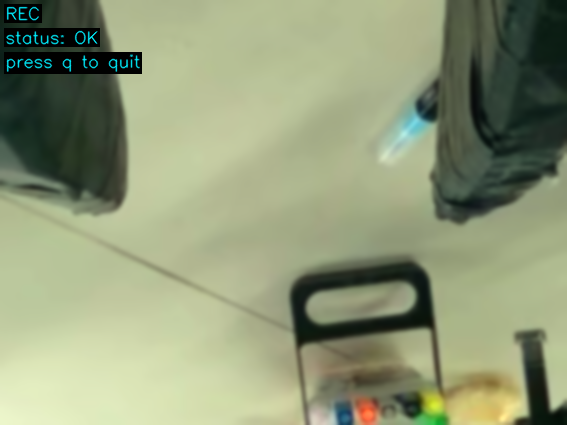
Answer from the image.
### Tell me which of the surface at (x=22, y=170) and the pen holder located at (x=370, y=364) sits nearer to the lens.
The surface at (x=22, y=170).

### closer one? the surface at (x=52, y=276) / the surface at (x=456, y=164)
the surface at (x=456, y=164)

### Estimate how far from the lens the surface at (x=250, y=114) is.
Roughly 315 mm.

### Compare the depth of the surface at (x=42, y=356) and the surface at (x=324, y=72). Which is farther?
The surface at (x=42, y=356) is further.

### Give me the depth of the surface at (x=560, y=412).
Estimated at 304 mm.

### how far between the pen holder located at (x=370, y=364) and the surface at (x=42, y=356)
approx 189 mm

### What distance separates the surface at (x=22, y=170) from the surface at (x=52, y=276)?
They're about 333 mm apart.

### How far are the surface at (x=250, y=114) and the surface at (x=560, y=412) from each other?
Around 172 mm.

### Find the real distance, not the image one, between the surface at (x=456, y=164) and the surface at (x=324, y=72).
I get 218 mm.

